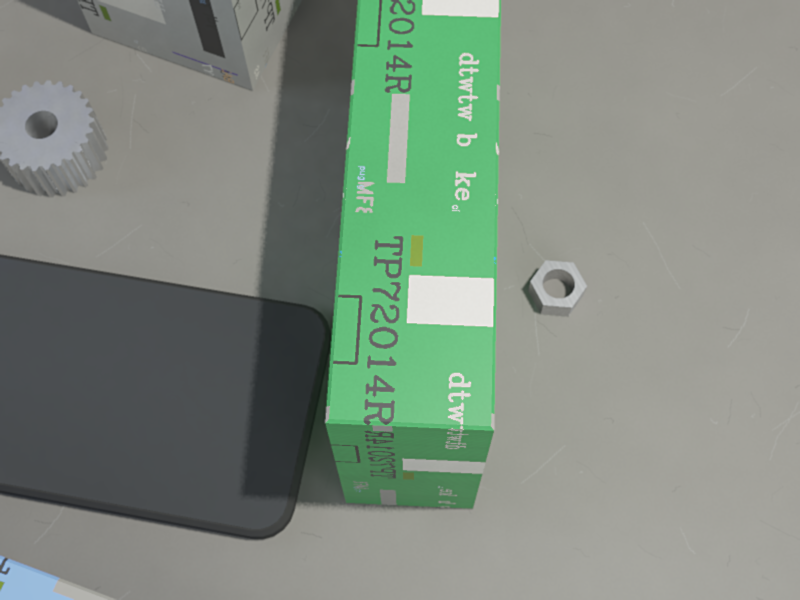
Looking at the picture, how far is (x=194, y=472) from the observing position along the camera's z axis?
333 mm

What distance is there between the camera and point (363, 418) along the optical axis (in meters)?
0.253

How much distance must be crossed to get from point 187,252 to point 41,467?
0.086 metres

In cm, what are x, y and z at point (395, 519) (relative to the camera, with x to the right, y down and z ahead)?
(-0.1, 6.8, 33.6)

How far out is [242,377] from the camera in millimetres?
345

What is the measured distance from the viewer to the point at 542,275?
357mm

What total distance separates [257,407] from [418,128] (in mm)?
110

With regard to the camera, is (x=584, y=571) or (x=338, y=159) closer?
(x=584, y=571)

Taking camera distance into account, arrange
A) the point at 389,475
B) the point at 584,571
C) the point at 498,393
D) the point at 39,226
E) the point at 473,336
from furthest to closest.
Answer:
the point at 39,226 > the point at 498,393 > the point at 584,571 > the point at 389,475 > the point at 473,336

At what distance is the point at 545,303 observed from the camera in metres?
0.353

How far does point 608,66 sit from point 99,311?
202mm

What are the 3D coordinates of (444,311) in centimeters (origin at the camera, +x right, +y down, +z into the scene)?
(1.1, 0.3, 26.3)

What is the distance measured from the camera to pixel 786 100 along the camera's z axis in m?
0.392

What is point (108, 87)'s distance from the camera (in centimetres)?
39.7

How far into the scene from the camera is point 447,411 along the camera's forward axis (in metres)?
0.253

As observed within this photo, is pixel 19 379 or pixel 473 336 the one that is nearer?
pixel 473 336

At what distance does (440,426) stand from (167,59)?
212 mm
